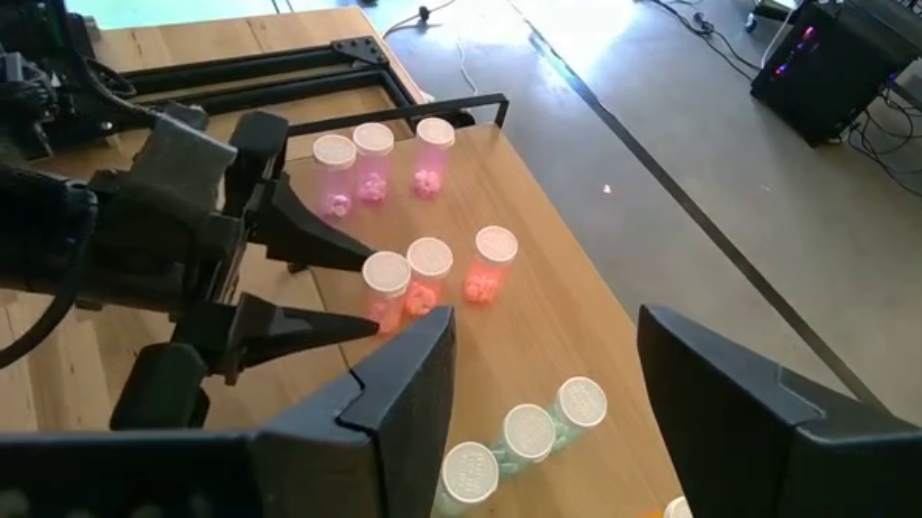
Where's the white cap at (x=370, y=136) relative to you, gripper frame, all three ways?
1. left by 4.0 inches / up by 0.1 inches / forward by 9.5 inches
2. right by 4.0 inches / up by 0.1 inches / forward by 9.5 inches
1

